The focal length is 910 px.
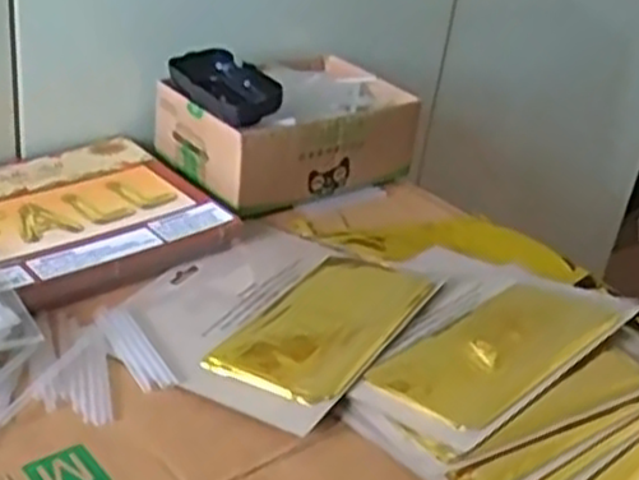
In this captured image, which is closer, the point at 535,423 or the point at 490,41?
the point at 535,423

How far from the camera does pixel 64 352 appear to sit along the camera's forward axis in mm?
531

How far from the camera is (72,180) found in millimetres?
683

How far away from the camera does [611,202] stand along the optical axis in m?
1.546

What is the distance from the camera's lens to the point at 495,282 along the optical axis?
0.622 metres

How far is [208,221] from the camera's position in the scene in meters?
0.659

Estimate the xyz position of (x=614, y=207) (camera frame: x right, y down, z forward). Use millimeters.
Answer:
(487, -54, 1532)

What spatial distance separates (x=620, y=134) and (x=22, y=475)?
1.241m

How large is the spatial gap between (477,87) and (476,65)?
41mm

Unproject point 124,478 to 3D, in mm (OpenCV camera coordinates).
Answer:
(-98, 119, 452)

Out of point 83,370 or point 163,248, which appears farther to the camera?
point 163,248

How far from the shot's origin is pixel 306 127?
69.5cm

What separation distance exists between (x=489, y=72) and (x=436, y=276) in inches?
36.10

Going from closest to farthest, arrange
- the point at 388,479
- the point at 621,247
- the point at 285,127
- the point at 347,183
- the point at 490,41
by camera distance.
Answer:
the point at 388,479
the point at 285,127
the point at 347,183
the point at 490,41
the point at 621,247

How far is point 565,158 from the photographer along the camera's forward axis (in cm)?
155.0

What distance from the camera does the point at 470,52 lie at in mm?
1478

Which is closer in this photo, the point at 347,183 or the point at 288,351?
the point at 288,351

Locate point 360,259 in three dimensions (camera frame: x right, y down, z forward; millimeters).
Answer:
(29, 14, 653)

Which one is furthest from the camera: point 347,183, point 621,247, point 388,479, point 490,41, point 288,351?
point 621,247

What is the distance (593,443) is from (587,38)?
3.218 ft

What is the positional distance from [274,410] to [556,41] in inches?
41.53

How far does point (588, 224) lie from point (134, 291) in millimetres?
1151

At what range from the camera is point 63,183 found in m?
0.680
